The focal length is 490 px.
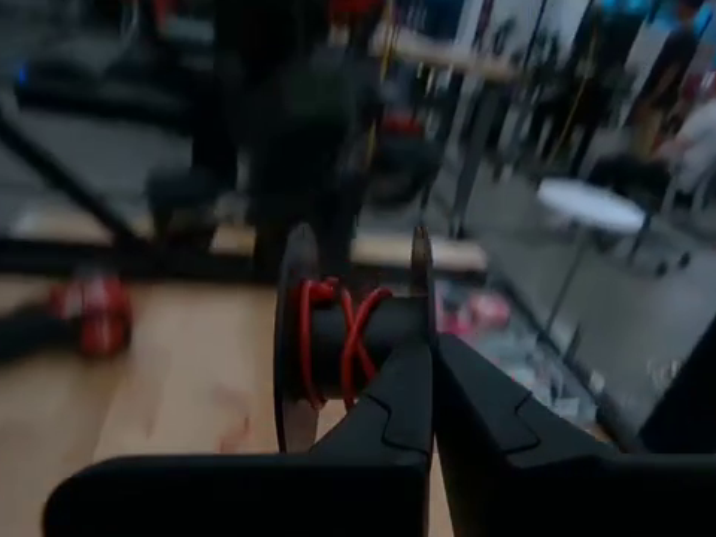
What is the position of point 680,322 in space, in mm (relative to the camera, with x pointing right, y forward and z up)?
(1735, 2493, -294)

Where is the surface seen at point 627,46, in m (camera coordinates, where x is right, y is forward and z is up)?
(2.049, 3.561, 1.684)

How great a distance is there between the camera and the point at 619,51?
3.585 m

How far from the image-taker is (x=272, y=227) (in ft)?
1.004

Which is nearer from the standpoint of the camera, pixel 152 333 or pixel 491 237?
pixel 152 333

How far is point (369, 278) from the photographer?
2.361 ft

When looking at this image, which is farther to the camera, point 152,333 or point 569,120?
point 569,120

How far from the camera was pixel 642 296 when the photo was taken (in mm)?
2697

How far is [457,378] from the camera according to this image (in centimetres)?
7.9

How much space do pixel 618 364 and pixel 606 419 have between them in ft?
5.821

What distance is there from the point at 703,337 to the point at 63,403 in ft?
3.438

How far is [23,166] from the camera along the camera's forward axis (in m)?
0.552

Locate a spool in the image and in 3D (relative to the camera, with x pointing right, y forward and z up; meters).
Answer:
(349, 351), at (-0.002, 0.118, -0.020)

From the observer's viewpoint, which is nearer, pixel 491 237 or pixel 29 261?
pixel 29 261

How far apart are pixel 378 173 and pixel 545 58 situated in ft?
13.582

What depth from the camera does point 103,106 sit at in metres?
0.916

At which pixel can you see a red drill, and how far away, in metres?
(30, 324), 0.479 metres

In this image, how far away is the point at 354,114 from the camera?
0.916 feet

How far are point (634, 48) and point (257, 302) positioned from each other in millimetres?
4019
